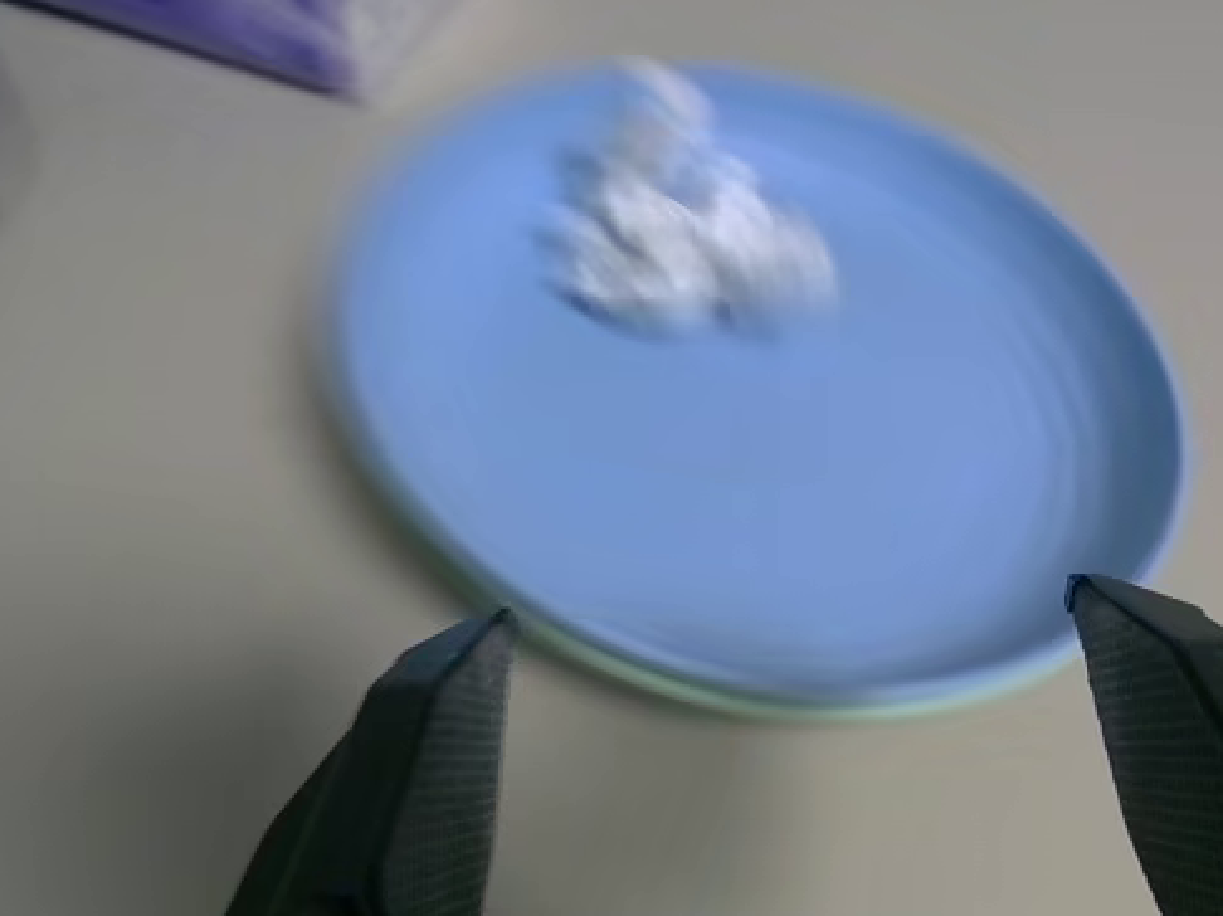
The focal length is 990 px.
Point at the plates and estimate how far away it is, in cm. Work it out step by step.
Pixel: (932, 479)
Opposite edges: (336, 297), (1182, 493)
Size in pixels = sqrt((1182 - 336)^2 + (493 - 297)^2) = 868 px
Actual size: about 19.9 cm
Distance = focal length * actual size / size in pixels = 990 * 19.9 / 868 = 22.7 cm
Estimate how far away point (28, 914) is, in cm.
16.9
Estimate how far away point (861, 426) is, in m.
0.252
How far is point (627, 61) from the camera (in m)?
0.333
